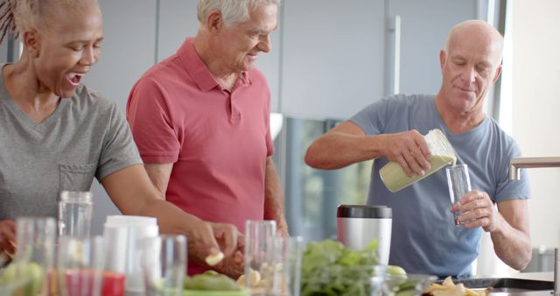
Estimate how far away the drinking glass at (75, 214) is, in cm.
223.2
